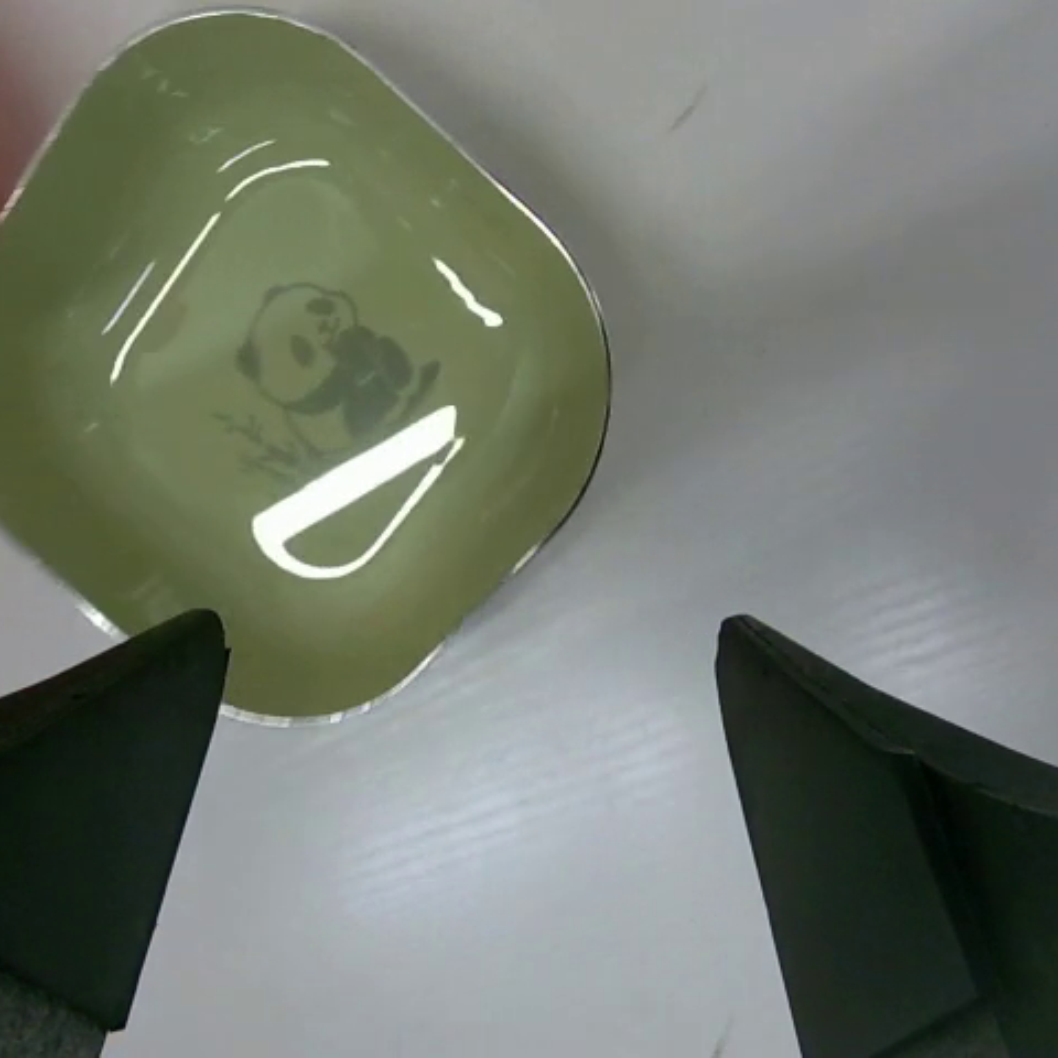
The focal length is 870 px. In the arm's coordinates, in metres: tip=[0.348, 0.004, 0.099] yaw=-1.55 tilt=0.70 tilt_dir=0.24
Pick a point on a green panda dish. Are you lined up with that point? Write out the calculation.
Green panda dish: at (276, 364)
Where the gripper would land if lowered straight down: (516, 564)
Gap right in the picture ≈ -0.069 m
Gap up in the picture ≈ 0.044 m
Picture right, in the arm's axes = (cos(yaw), sin(yaw)) = (cos(-1.55), sin(-1.55)) = (0.021, -1.000)
Picture up, in the arm's axes = (-sin(yaw), cos(yaw)) = (1.000, 0.021)
Move = gap right × picture right + gap up × picture up = -0.069 × (0.021, -1.000) + 0.044 × (1.000, 0.021) = (0.043, 0.070) m
Goal = tip + move = (0.348, 0.004) + (0.043, 0.070) = (0.391, 0.074) m
Distance to move = √(0.043² + 0.070²) = 0.082 m
Lined up (within 0.02 m)? 0.082 ≥ 0.02, so no
